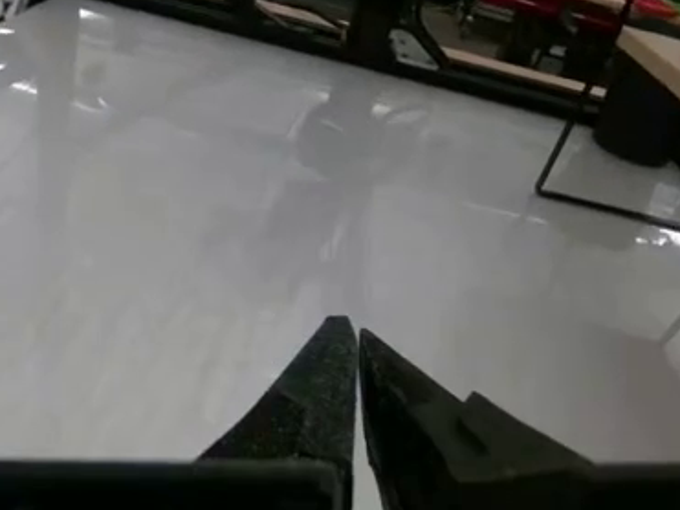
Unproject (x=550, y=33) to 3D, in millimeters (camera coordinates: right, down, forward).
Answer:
(970, -1026, 2819)

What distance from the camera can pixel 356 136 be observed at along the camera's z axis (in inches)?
20.14

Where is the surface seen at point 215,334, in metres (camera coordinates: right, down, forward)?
(-0.062, 0.039, 0.291)

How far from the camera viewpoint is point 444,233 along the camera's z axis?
16.71 inches

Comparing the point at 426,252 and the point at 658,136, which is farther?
the point at 658,136

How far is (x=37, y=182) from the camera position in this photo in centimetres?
34.7

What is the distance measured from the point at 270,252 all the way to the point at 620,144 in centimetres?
43.3

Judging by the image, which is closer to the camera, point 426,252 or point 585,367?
point 585,367

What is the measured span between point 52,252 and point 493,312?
0.254 metres

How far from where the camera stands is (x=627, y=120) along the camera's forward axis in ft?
1.996

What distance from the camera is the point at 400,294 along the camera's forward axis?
1.168ft

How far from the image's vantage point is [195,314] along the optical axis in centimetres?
29.8

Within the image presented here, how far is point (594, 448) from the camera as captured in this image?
30.1 centimetres

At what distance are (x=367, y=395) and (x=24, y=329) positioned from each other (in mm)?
226

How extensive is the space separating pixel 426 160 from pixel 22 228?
0.321 meters

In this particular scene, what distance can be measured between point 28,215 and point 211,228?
0.104 m

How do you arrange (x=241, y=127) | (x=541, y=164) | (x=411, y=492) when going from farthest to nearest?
(x=541, y=164)
(x=241, y=127)
(x=411, y=492)

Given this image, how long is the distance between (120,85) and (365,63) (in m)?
0.283

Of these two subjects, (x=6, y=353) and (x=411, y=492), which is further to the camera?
(x=6, y=353)

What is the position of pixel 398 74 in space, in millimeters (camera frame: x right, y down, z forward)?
(63, -199, 659)

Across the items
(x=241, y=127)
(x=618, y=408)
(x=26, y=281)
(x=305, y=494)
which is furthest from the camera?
(x=241, y=127)

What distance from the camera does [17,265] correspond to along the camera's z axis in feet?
0.950

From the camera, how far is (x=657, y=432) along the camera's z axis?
323 mm
